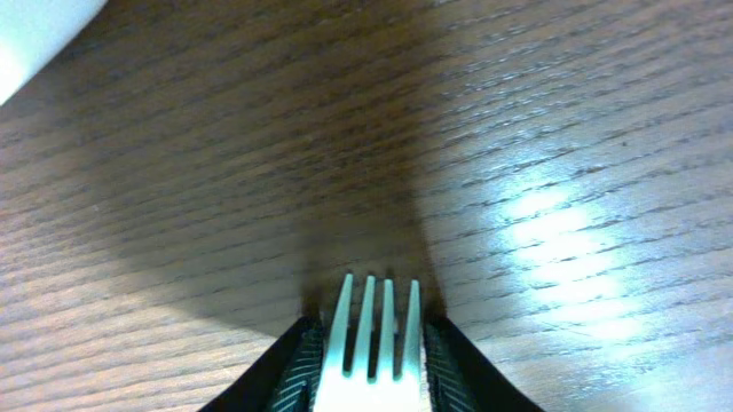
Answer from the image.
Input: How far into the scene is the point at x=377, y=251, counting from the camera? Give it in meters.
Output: about 0.084 meters
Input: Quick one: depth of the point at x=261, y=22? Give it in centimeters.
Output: about 6.3 centimeters
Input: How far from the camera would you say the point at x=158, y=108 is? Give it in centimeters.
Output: about 7.1 centimeters
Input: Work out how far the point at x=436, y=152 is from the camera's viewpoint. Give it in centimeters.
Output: about 7.3 centimeters
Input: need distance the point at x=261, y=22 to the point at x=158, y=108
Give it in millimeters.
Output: about 26 millimeters
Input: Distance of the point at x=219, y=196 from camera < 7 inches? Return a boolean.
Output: true
